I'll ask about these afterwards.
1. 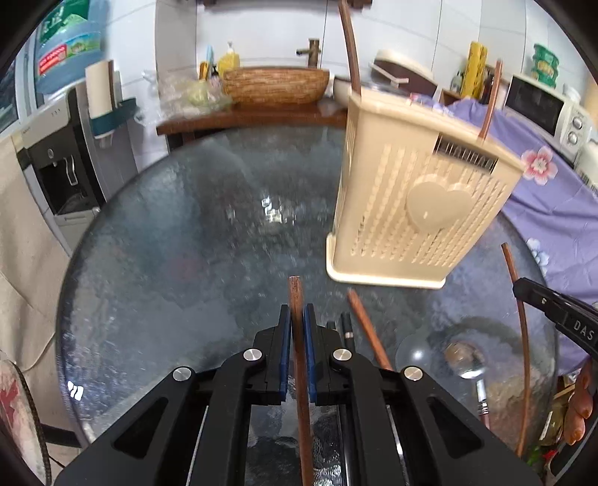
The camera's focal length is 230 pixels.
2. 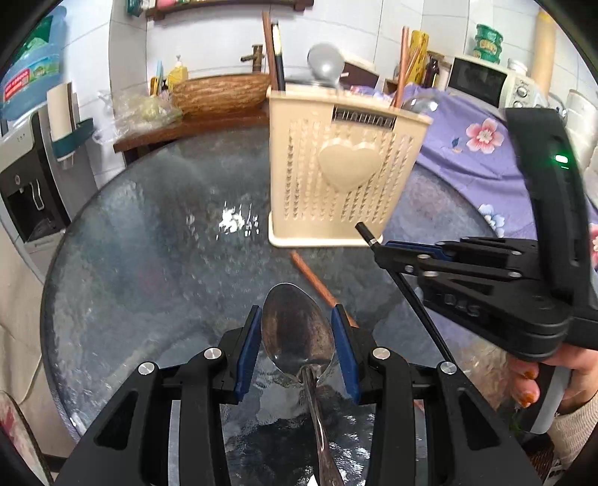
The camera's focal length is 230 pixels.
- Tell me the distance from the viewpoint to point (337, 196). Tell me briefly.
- The camera is 207 millimeters from point (337, 196).
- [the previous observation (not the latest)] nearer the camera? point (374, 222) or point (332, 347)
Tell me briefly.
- Point (332, 347) is closest.
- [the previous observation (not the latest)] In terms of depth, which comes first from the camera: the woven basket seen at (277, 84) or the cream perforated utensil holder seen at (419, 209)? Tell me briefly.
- It looks like the cream perforated utensil holder is nearer.
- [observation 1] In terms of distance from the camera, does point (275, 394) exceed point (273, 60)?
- No
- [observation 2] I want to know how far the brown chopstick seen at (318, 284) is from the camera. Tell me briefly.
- It's 215 millimeters away.
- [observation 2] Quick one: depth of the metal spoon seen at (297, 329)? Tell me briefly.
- 116 millimeters or so.
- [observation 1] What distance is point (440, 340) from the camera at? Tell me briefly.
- The depth is 175 millimeters.
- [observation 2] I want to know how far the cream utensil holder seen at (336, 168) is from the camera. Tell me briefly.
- It's about 182 millimeters away.
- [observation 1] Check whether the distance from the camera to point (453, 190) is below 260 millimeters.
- Yes
